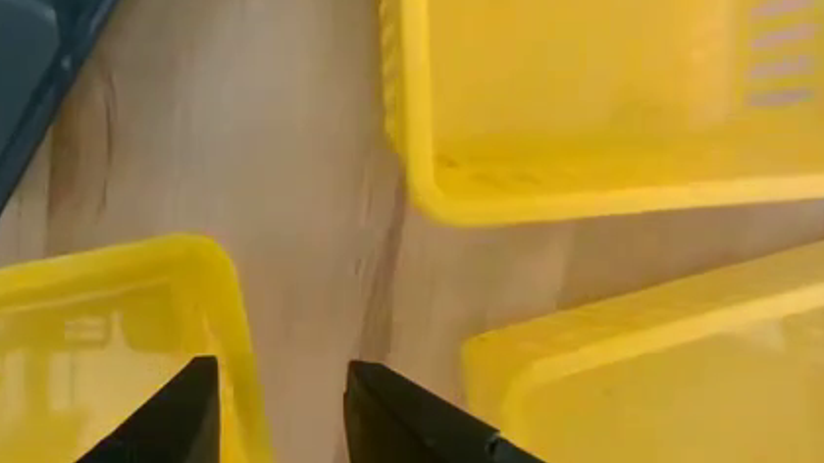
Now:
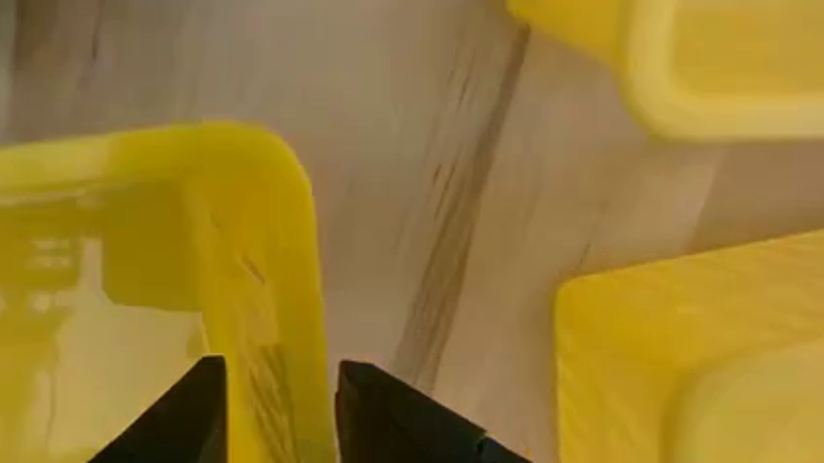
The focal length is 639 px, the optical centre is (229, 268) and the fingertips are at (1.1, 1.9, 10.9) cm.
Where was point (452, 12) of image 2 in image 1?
[352, 153]
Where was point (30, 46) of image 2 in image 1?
[60, 193]
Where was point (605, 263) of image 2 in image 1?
[496, 323]
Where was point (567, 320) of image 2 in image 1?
[471, 368]
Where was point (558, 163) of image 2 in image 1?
[448, 253]
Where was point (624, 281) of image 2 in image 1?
[509, 334]
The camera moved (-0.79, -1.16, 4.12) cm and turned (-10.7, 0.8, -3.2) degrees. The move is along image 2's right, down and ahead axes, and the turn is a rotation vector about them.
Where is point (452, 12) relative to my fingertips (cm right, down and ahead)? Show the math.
Same point in image 1: (352, 153)
Lens distortion: small
Corrected for the turn = (352, 153) rotated by (10.7, -0.8, 3.2) degrees = (359, 32)
Shift in x = 359 − 452 = -93 px
Pixels from centre = 359 − 229 = 130 px
Depth = (focal length × move right − pixels from centre × move ahead) ÷ shift = (639 × (-0.79) − 130 × 4.12) ÷ (-93) = (-504.81 − 535.6) ÷ (-93) = -1040.41 ÷ (-93) = 11.2 cm
Right of the camera = (x − centre x) × depth ÷ focal length = (452 − 229) × 11.2 ÷ 639 = 3.9 cm
Down from the camera = (y − centre y) × depth ÷ focal length = (12 − 268) × 11.2 ÷ 639 = -4.5 cm
Offset = (right, down, depth) − fingertips = (3.9, -4.5, 11.2) − (1.1, 1.9, 10.9) = (2.8, -6.4, 0.3) cm
If I closed now, would that point be between the fingertips? no
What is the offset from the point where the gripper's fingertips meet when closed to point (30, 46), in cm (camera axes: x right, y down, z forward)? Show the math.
Same point in image 1: (60, 193)
Lens distortion: small
Corrected for the turn = (60, 193) rotated by (10.7, -0.8, 3.2) degrees = (51, 57)
Shift in x = 51 − 30 = 21 px
Pixels from centre = 51 − 229 = -178 px
Depth = (focal length × move right − pixels from centre × move ahead) ÷ shift = (639 × (-0.79) − (-178) × 4.12) ÷ 21 = (-504.81 − (-733.36)) ÷ 21 = 228.55 ÷ 21 = 10.9 cm
Right of the camera = (x − centre x) × depth ÷ focal length = (30 − 229) × 10.9 ÷ 639 = -3.4 cm
Down from the camera = (y − centre y) × depth ÷ focal length = (46 − 268) × 10.9 ÷ 639 = -3.8 cm
Offset = (right, down, depth) − fingertips = (-3.4, -3.8, 10.9) − (1.1, 1.9, 10.9) = (-4.5, -5.7, 0.0) cm
If I closed now, would that point be between the fingertips? no
